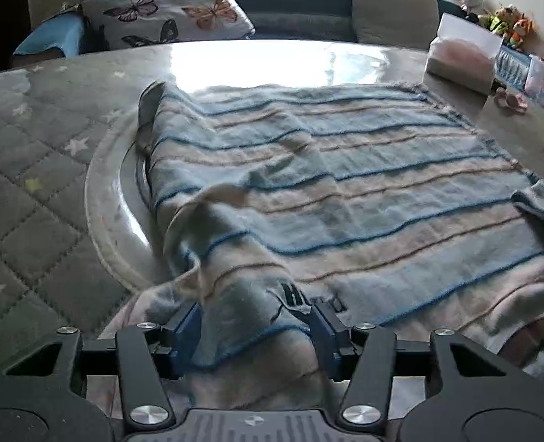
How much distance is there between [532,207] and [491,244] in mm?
89

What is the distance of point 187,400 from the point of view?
14.4 cm

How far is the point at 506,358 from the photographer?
0.587 feet

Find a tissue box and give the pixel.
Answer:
[463,55]

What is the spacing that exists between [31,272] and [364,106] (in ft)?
1.205

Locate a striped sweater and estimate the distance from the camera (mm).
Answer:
(351, 192), 281 mm

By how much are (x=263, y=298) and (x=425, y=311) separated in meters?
0.099

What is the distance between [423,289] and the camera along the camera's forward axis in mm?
211

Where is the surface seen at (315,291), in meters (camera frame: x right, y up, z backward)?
(0.025, -0.041, -0.205)

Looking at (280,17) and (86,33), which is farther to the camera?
(280,17)

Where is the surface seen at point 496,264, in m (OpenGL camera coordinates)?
(0.166, -0.032, -0.232)

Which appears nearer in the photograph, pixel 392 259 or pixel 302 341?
pixel 302 341

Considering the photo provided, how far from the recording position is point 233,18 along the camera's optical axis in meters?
1.390

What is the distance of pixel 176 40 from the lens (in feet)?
4.243

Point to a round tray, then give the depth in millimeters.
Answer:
(111,201), 235 millimeters

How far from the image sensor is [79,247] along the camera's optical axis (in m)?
0.213

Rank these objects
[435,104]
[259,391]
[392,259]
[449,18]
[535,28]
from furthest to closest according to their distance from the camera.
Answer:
[535,28] > [449,18] > [435,104] > [392,259] > [259,391]

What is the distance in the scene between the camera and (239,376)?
15.1 centimetres

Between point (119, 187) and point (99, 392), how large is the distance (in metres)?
0.152

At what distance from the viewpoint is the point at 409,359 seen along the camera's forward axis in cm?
9.1

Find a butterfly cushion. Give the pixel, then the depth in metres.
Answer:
(165, 6), 1.261 metres
